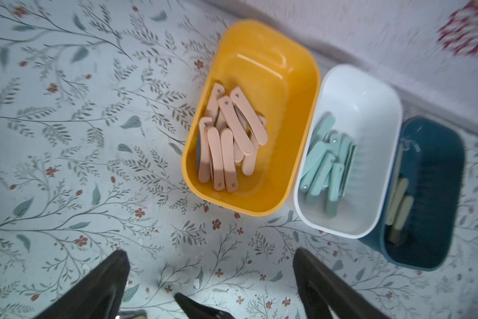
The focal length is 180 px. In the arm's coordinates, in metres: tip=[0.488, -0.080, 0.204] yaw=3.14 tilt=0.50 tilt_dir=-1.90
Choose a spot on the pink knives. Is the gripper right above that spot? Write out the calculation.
Pink knives: pixel (229, 137)
Spot straight below the gripper: (195, 191)
Gap right in the picture: about 0.053 m
Gap up in the picture: about 0.081 m
Picture right, in the arm's axes = (cos(yaw), sin(yaw)) = (cos(3.14), sin(3.14)) = (-1.000, 0.002)
Picture up, in the arm's axes = (-sin(yaw), cos(yaw)) = (-0.002, -1.000)
Move = gap right * picture right + gap up * picture up = 0.053 * (-1.000, 0.002) + 0.081 * (-0.002, -1.000) = (-0.053, -0.081) m
Target = tip + move = (0.488, -0.080) + (-0.053, -0.081) = (0.435, -0.161) m
Distance to move = sqrt((-0.053)^2 + (-0.081)^2) = 0.097 m
Lined up (within 0.02 m)? 0.097 >= 0.02, so no
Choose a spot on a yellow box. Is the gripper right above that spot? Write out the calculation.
Yellow box: pixel (249, 30)
Spot straight below the gripper: (195, 191)
Gap right in the picture: about 0.077 m
Gap up in the picture: about 0.222 m
Picture right, in the arm's axes = (cos(yaw), sin(yaw)) = (cos(3.14), sin(3.14)) = (-1.000, 0.002)
Picture up, in the arm's axes = (-sin(yaw), cos(yaw)) = (-0.002, -1.000)
Move = gap right * picture right + gap up * picture up = 0.077 * (-1.000, 0.002) + 0.222 * (-0.002, -1.000) = (-0.077, -0.222) m
Target = tip + move = (0.488, -0.080) + (-0.077, -0.222) = (0.411, -0.302) m
Distance to move = sqrt((-0.077)^2 + (-0.222)^2) = 0.235 m
Lined up (within 0.02 m)? 0.235 >= 0.02, so no
